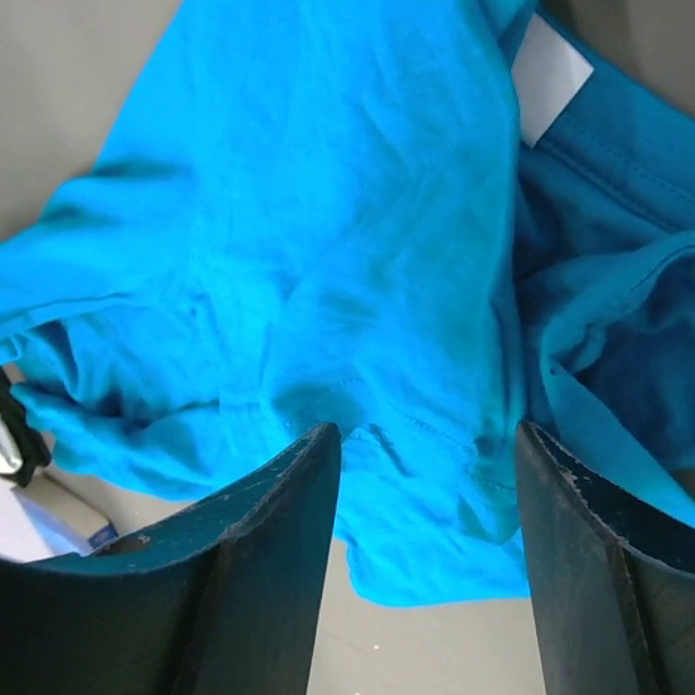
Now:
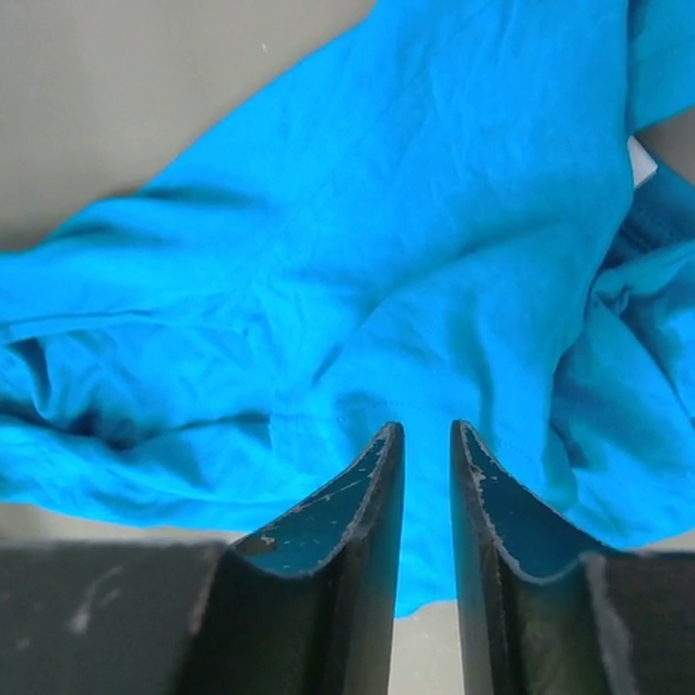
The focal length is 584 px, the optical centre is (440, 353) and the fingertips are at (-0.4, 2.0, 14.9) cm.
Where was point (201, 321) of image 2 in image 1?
[159, 302]
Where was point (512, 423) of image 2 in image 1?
[451, 426]
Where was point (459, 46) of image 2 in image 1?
out of view
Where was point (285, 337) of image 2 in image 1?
[226, 319]
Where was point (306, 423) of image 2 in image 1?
[260, 414]
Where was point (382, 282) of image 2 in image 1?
[296, 257]
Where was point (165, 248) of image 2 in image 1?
[118, 228]
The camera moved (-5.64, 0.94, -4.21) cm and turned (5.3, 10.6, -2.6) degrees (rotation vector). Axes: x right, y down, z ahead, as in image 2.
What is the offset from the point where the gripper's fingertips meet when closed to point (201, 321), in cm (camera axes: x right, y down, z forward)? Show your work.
Match in image 1: (159, 302)
Lens distortion: small
With the camera's turn undone = (159, 302) rotated by (-5.3, -10.6, 2.6) degrees = (15, 337)
Shift in x = 15 - 201 = -186 px
Pixels from centre = 15 - 440 = -425 px
Depth = (focal length * move right - pixels from centre * move ahead) / shift = (584 * (-5.64) - (-425) * (-4.21)) / (-186) = (-3293.76 - 1789.25) / (-186) = -5083.01 / (-186) = 27.3 cm
Right of the camera = (x - centre x) * depth / focal length = (201 - 440) * 27.3 / 584 = -11.2 cm
Down from the camera = (y - centre y) * depth / focal length = (321 - 353) * 27.3 / 584 = -1.5 cm
From the fingertips = (right, down, depth) - fingertips = (-11.2, -1.5, 27.3) - (-0.4, 2.0, 14.9) = (-10.8, -3.5, 12.4) cm
If I closed now, would that point be between the fingertips? no
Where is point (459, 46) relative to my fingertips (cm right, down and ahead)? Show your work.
Match in image 1: out of view, so can't triangulate
Depth: about 17.8 cm
Right of the camera = (x - centre x) * depth / focal length = (459 - 440) * 17.8 / 584 = 0.6 cm
Down from the camera = (y - centre y) * depth / focal length = (46 - 353) * 17.8 / 584 = -9.4 cm
From the fingertips = (right, down, depth) - fingertips = (0.6, -9.4, 17.8) - (-0.4, 2.0, 14.9) = (1.0, -11.4, 2.9) cm
If I closed now, would that point be between the fingertips? no
